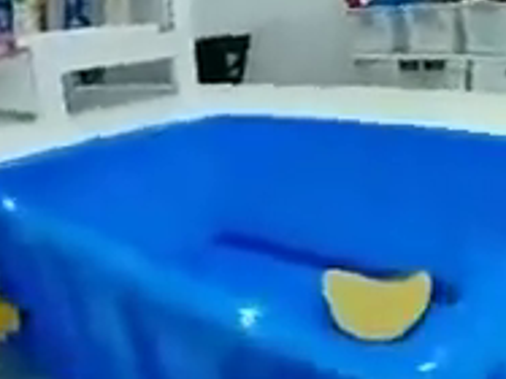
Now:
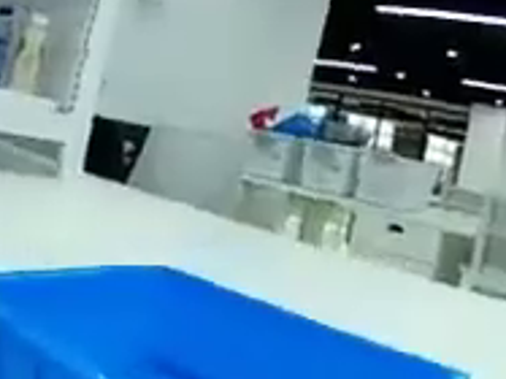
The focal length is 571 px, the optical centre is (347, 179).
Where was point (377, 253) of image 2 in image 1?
[498, 91]
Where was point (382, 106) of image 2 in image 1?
out of view
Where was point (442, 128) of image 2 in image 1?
out of view
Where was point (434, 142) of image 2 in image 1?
out of view
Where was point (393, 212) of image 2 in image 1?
out of view
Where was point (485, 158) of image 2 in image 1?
out of view
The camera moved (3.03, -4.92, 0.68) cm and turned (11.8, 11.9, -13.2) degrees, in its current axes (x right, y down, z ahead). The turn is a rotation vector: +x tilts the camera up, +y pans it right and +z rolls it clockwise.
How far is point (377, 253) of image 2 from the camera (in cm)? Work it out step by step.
Same point in image 1: (498, 91)
Lens distortion: too large to triangulate
Estimated depth: about 242.1 cm
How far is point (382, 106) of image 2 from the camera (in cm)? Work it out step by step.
Same point in image 1: out of view, so can't triangulate
Estimated depth: about 535.1 cm
